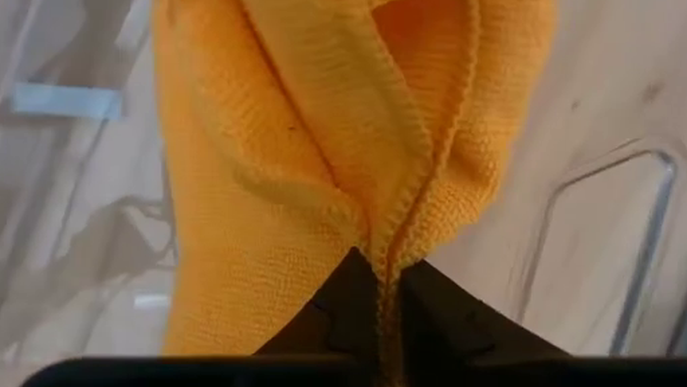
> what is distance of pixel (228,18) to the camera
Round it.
About 11 cm
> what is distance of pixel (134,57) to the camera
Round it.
About 14 cm
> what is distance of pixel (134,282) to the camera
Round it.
About 16 cm
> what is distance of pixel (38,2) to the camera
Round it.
About 14 cm
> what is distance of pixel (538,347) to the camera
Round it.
About 6 cm
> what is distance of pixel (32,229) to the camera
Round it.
About 15 cm
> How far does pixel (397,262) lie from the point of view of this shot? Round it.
About 9 cm
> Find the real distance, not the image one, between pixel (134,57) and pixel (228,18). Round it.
About 5 cm
